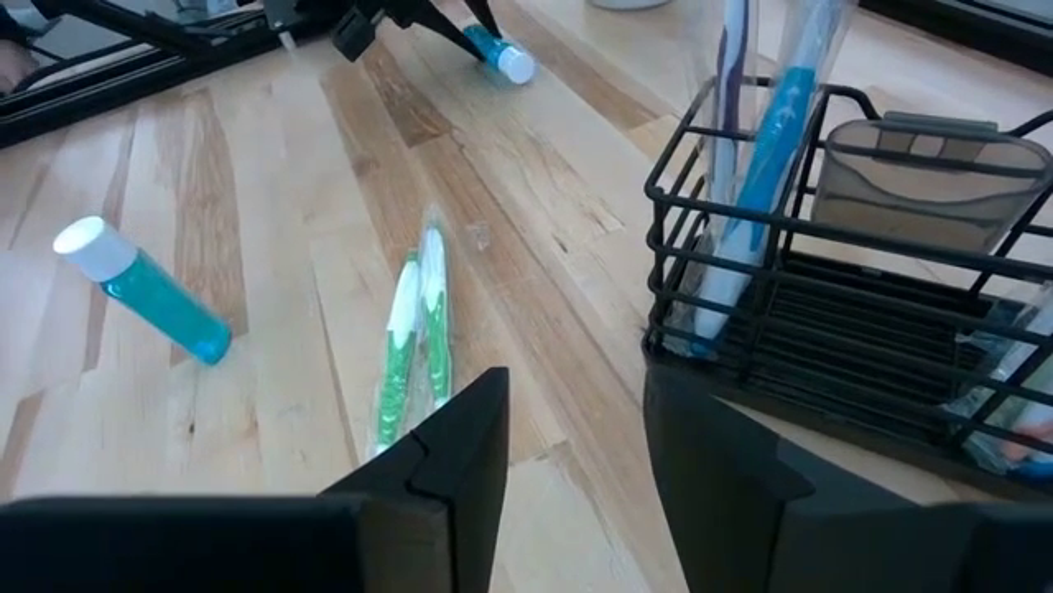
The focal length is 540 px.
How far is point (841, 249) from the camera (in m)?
0.265
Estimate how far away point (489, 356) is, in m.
0.263
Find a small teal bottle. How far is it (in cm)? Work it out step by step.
Position in the image: (119, 266)
Endpoints: (130, 309), (161, 269)
Span in pixels = sqrt((161 - 130)**2 + (309 - 269)**2) = 51 px
Physical span ~ 2.3 cm
Distance = focal length * physical span / span in pixels = 540 * 2.3 / 51 = 24.4 cm
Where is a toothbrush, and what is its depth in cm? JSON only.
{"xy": [433, 249], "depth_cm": 30.2}
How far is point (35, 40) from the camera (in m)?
0.634
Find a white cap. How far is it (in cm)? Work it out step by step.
Position in the image: (89, 244)
Endpoints: (81, 266), (112, 227)
Span in pixels = sqrt((112 - 81)**2 + (266 - 227)**2) = 50 px
Physical span ~ 2.1 cm
Distance = focal length * physical span / span in pixels = 540 * 2.1 / 50 = 22.7 cm
